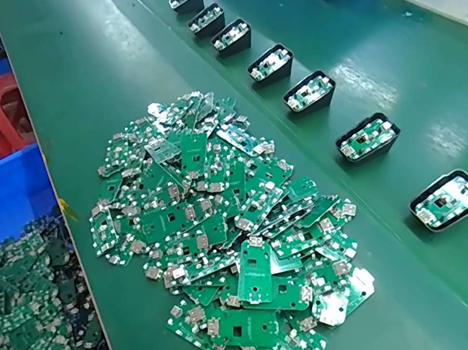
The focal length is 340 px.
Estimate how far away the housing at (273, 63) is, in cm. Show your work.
Edges: (256, 82), (290, 51)
Physical size ~ 7.3 cm
Size in the image = sqrt((290 - 256)**2 + (82 - 51)**2) = 46 px
Depth = focal length * physical size / size in the image = 340 * 7.3 / 46 = 54.0 cm
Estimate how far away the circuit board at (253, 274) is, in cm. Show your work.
Edges: (254, 236), (254, 304)
Physical size ~ 6.6 cm
Size in the image = 304 - 236 = 68 px
Depth = focal length * physical size / size in the image = 340 * 6.6 / 68 = 33.0 cm
